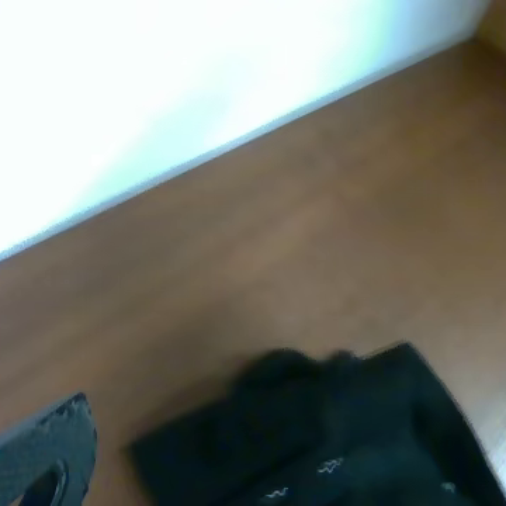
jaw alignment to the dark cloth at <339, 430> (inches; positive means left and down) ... [-1, +7]
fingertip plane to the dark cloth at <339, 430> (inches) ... 6
